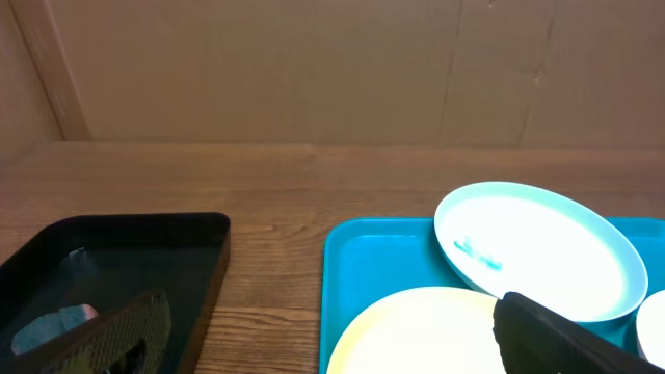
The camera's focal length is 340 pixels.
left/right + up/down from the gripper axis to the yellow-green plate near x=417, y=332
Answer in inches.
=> 2.7 in to the right / 6.1 in down.
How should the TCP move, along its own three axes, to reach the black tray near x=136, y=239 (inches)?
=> 8.4 in to the left / 5.4 in down / 9.0 in forward.
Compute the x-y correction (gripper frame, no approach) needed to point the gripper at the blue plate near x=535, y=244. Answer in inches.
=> 8.5 in to the right / 5.5 in down.
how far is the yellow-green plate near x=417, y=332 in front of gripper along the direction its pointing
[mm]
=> 124 mm.
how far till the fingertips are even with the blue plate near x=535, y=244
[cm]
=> 22.5 cm.
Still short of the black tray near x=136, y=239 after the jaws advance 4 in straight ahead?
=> Yep.
